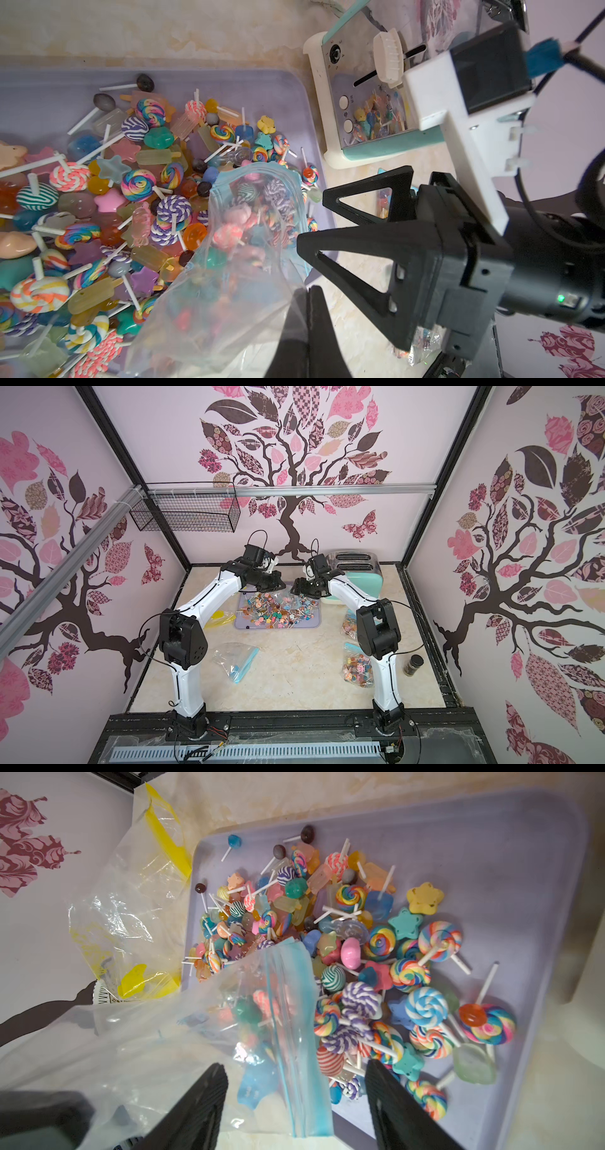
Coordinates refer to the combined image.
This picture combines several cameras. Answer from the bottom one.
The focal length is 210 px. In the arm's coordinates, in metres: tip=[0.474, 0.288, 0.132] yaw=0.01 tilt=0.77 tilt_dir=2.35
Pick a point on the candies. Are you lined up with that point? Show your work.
Candies: pixel (351, 953)
Going straight down, the gripper lands at: (355, 1033)
Gap right in the picture ≈ -0.002 m
Gap up in the picture ≈ 0.056 m
Picture right, in the arm's axes = (cos(yaw), sin(yaw)) = (cos(0.01), sin(0.01)) = (1.000, 0.010)
Picture up, in the arm's axes = (-sin(yaw), cos(yaw)) = (-0.010, 1.000)
Move = gap right × picture right + gap up × picture up = -0.002 × (1.000, 0.010) + 0.056 × (-0.010, 1.000) = (-0.003, 0.056) m
Goal = tip + move = (0.474, 0.288) + (-0.003, 0.056) = (0.471, 0.344) m
Length of the move = √((-0.003)² + 0.056²) = 0.056 m
Lined up (within 0.02 m)? 0.056 ≥ 0.02, so no
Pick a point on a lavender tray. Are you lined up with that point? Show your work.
Lavender tray: pixel (491, 853)
Going straight down, the gripper lands at: (355, 1033)
Gap right in the picture ≈ 0.086 m
Gap up in the picture ≈ 0.119 m
Picture right, in the arm's axes = (cos(yaw), sin(yaw)) = (cos(0.01), sin(0.01)) = (1.000, 0.010)
Picture up, in the arm's axes = (-sin(yaw), cos(yaw)) = (-0.010, 1.000)
Move = gap right × picture right + gap up × picture up = 0.086 × (1.000, 0.010) + 0.119 × (-0.010, 1.000) = (0.085, 0.120) m
Goal = tip + move = (0.474, 0.288) + (0.085, 0.120) = (0.559, 0.408) m
Length of the move = √(0.085² + 0.120²) = 0.147 m
Lined up (within 0.02 m)? 0.147 ≥ 0.02, so no
